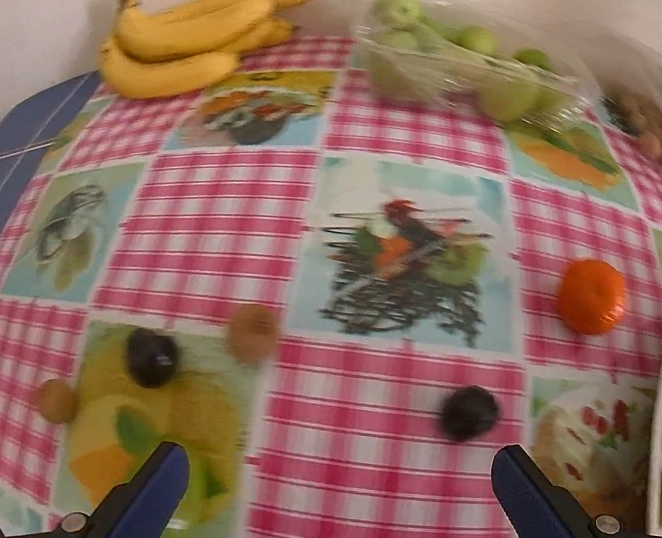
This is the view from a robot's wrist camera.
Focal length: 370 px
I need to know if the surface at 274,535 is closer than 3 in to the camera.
no

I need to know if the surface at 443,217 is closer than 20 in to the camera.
yes

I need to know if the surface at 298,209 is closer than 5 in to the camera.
no

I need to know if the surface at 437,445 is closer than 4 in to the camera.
no

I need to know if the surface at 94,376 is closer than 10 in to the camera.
yes

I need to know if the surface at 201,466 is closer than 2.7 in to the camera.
no

